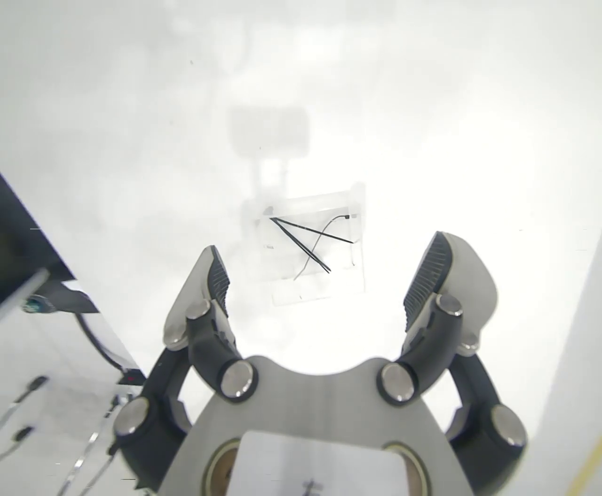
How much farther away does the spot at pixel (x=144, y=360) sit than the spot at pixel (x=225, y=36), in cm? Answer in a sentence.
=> Relative to the camera, the spot at pixel (x=144, y=360) is deeper than the spot at pixel (x=225, y=36) by 11 centimeters.
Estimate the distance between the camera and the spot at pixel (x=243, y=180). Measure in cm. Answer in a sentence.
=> Along the camera's viewing axis, the spot at pixel (x=243, y=180) is 20 centimeters out.
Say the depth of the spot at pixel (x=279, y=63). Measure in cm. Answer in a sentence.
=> The depth of the spot at pixel (x=279, y=63) is 17 centimeters.
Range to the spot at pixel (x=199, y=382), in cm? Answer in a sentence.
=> From where the picture was taken, the spot at pixel (x=199, y=382) is about 29 centimeters away.
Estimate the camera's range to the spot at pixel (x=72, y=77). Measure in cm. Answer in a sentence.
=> The estimated depth of the spot at pixel (x=72, y=77) from the camera is 16 centimeters.
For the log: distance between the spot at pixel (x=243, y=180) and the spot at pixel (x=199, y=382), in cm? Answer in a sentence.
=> The actual distance between the spot at pixel (x=243, y=180) and the spot at pixel (x=199, y=382) is close to 29 centimeters.
